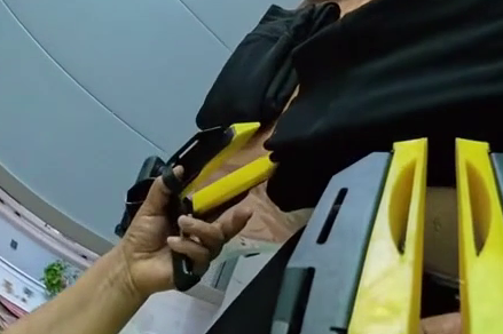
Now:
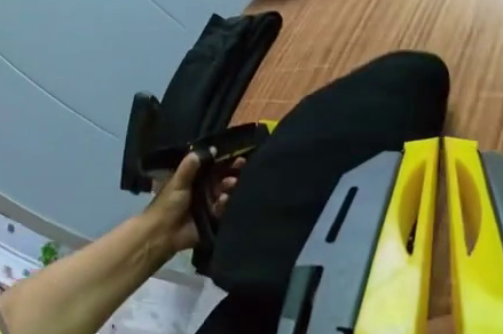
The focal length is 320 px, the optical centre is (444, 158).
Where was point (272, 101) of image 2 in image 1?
hidden
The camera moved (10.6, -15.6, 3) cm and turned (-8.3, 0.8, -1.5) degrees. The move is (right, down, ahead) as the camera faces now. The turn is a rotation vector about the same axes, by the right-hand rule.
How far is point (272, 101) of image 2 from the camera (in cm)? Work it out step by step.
Same point in image 1: hidden, so can't triangulate
Depth by eye ≈ 48.1 cm
